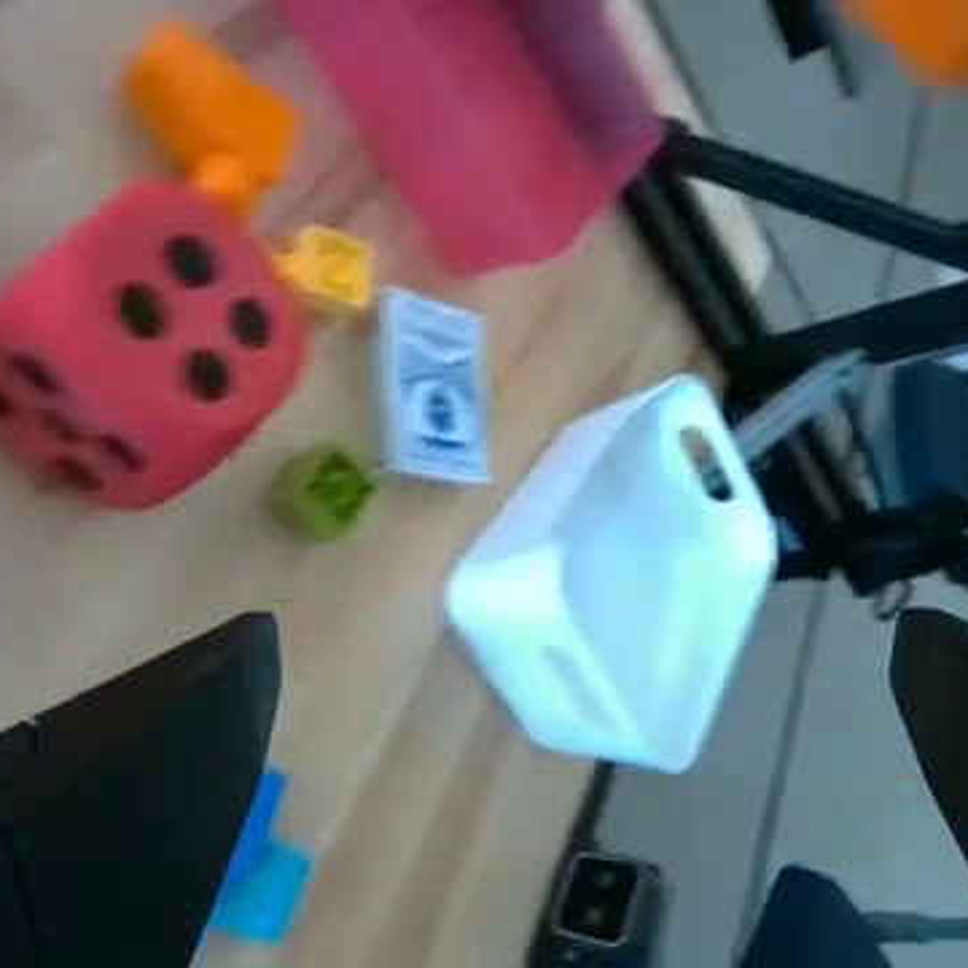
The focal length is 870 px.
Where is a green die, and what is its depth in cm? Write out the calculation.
Position in the image: (326, 485)
Edge pixels: (296, 531), (348, 453)
Span in the image = √((348 - 296)² + (531 - 453)²) = 94 px
Real span ≈ 4.0 cm
Depth = focal length × real span / span in the image = 870 × 4.0 / 94 = 37.0 cm
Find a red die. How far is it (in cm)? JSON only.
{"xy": [127, 358], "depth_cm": 25.0}
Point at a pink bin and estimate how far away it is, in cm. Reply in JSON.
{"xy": [488, 84], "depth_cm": 52.6}
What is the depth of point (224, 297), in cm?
27.6
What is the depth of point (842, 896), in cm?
132.7
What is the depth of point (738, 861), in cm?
212.7
